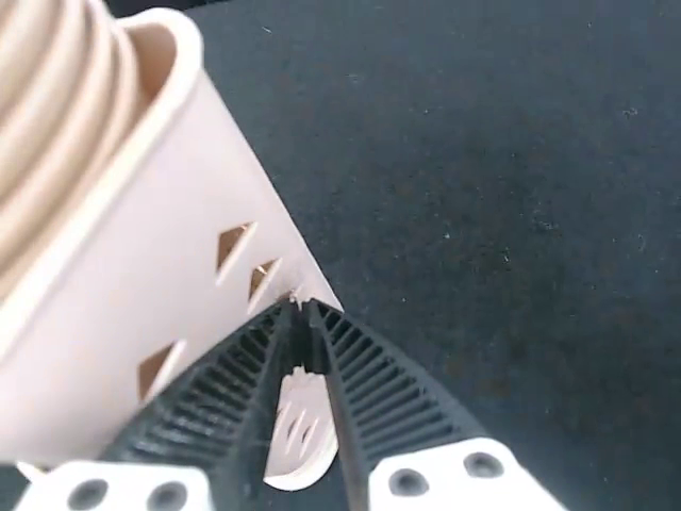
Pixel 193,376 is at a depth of 9.8 centimetres.
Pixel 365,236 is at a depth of 23.5 centimetres.
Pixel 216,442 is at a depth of 8.3 centimetres.
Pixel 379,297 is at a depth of 21.9 centimetres.
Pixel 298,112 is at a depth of 28.1 centimetres.
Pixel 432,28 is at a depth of 28.2 centimetres.
